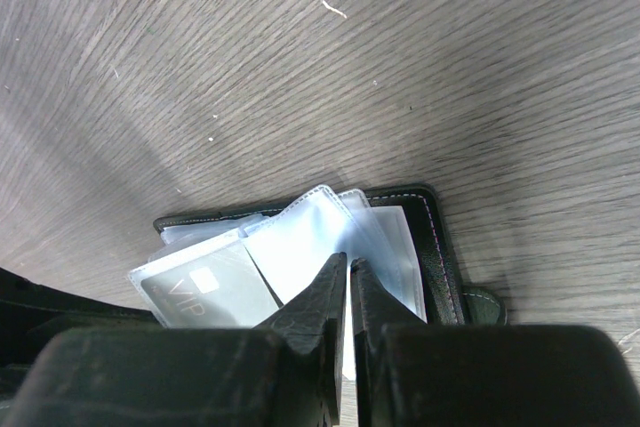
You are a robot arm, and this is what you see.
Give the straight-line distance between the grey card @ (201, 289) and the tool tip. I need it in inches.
The grey card @ (201, 289) is 3.0 in away.

